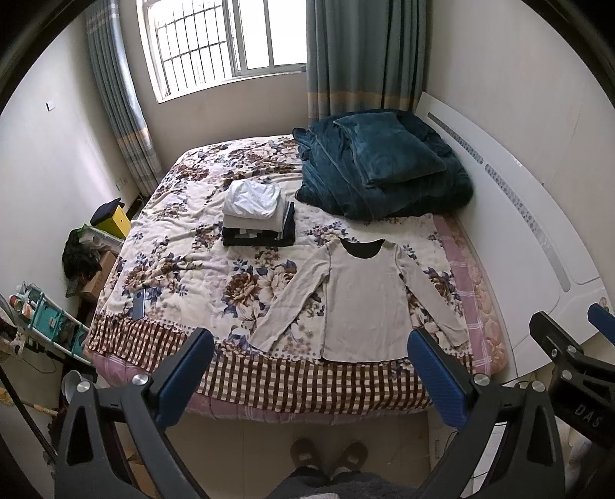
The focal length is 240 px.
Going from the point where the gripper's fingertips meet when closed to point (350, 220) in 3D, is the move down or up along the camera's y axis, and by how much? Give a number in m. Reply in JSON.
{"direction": "up", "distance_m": 0.194}

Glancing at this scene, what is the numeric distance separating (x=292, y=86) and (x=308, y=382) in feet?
6.31

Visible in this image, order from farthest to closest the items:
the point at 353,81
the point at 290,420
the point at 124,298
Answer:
1. the point at 353,81
2. the point at 124,298
3. the point at 290,420

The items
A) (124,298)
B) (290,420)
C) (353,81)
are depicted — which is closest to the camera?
(290,420)

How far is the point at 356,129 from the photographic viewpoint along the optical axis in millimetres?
1102

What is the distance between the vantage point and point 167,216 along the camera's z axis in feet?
3.53

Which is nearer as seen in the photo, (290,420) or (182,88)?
(290,420)

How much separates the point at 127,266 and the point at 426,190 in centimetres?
141.1

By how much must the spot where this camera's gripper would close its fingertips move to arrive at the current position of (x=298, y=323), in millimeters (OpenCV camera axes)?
(-30, 171, 574)

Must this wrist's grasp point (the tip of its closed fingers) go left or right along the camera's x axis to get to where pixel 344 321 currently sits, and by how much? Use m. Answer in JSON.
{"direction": "right", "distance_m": 0.113}

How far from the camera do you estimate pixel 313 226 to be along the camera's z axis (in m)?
0.97

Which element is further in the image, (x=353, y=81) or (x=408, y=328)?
(x=353, y=81)

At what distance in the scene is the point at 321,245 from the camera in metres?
0.91

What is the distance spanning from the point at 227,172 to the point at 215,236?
574mm

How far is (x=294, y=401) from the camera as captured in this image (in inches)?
21.53

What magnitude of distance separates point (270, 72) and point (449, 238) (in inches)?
71.31

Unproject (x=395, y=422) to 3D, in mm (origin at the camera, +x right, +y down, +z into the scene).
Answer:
(411, 780, 838)

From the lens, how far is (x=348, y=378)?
1.915 ft

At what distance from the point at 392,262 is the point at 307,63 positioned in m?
1.52

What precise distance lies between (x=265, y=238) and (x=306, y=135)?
2.946ft

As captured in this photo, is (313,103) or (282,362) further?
(313,103)

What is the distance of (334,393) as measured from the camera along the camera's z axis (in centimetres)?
55.6

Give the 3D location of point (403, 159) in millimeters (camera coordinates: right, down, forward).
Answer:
(405, -419, 866)

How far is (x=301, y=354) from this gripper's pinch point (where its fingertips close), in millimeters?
566

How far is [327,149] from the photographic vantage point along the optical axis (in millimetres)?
1172

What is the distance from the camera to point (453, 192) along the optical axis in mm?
866

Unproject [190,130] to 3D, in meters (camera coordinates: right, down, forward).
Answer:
(-1.108, -1.196, 1.748)
